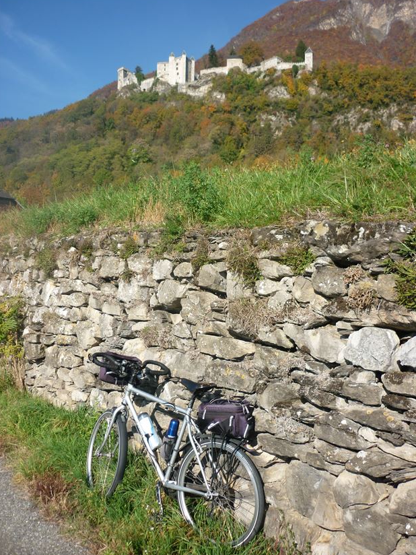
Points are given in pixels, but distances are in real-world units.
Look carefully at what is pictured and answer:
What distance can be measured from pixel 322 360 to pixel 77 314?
10.8ft

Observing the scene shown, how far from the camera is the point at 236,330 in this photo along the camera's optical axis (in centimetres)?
338

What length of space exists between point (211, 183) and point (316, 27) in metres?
84.0

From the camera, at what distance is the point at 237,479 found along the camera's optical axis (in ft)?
10.3

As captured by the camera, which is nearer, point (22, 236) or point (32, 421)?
point (32, 421)

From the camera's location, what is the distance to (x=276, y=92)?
175 feet

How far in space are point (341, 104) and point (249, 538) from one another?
1717 inches

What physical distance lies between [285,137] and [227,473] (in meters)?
23.3

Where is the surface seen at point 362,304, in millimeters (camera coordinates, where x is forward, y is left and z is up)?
(2734, -975, -172)

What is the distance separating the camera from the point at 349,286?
2828 millimetres

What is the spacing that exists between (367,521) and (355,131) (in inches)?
1372

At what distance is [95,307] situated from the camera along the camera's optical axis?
4.96 meters

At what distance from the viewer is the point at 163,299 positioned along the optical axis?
4119 millimetres

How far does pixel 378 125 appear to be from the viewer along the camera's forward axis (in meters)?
28.4

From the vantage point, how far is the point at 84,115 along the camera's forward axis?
50.2 meters

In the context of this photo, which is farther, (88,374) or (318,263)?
(88,374)

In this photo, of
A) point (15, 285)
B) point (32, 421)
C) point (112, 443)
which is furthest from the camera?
point (15, 285)

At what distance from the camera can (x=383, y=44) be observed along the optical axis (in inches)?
2124

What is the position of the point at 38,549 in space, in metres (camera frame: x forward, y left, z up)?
(3.09, 1.21, -1.93)

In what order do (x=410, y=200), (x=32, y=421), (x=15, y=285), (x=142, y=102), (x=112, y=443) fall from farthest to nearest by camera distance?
(x=142, y=102) → (x=15, y=285) → (x=32, y=421) → (x=112, y=443) → (x=410, y=200)

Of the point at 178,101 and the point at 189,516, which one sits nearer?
the point at 189,516

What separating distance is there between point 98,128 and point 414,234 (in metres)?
41.7

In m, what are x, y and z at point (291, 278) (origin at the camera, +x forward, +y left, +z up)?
(3.19, -0.61, -0.01)
